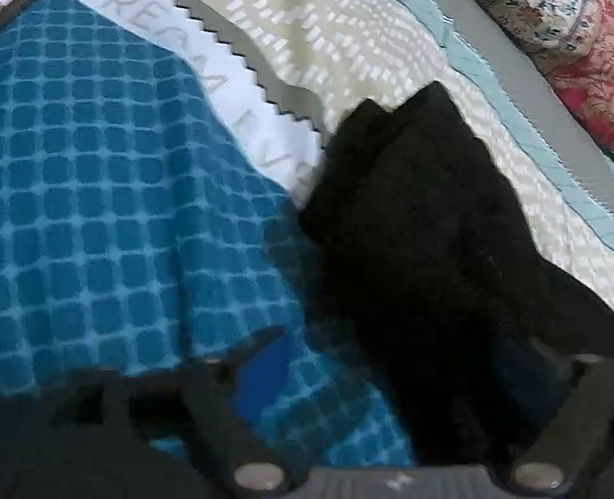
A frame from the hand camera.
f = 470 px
The spot at pixel (59, 133) — depth?
(1) 36mm
(2) 56mm
(3) 88mm
(4) 137mm
4
What depth would a depth sensor at the camera report for the spot at pixel (38, 346)?
(1) 61mm
(2) 114mm
2
Say the depth of the spot at pixel (132, 345).
(1) 65mm
(2) 129mm
2
The spot at pixel (590, 53) — depth?
(1) 315mm
(2) 615mm
(3) 162mm
2
Which has the lower depth value, the spot at pixel (58, 251) or the spot at pixel (589, 244)?
(1) the spot at pixel (589, 244)
(2) the spot at pixel (58, 251)
2
